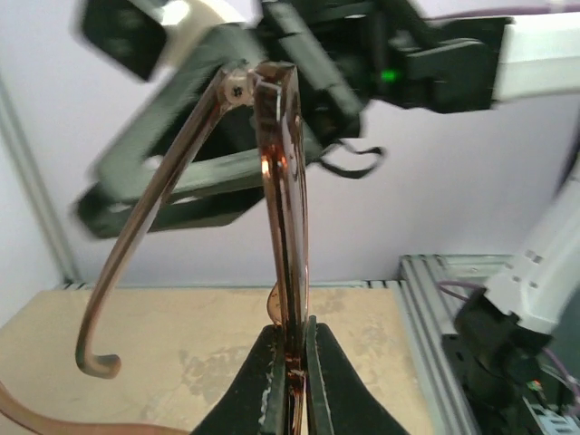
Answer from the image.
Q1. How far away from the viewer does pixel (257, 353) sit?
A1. 74 mm.

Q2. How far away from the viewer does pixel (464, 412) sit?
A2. 438 mm.

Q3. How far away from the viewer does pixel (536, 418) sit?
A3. 427 mm.

